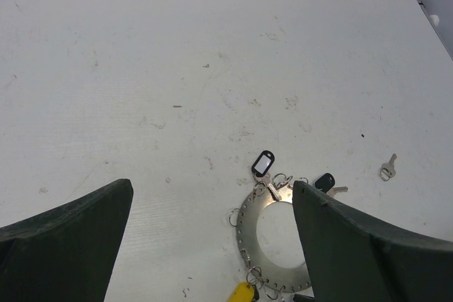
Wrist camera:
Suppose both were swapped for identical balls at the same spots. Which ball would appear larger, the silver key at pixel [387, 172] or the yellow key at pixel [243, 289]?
The yellow key
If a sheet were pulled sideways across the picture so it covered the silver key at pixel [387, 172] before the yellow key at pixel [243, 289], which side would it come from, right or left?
Right
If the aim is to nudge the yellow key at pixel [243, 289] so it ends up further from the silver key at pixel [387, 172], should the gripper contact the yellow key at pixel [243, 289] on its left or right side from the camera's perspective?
Right
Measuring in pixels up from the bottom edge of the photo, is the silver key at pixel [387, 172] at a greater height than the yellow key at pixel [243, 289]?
Yes
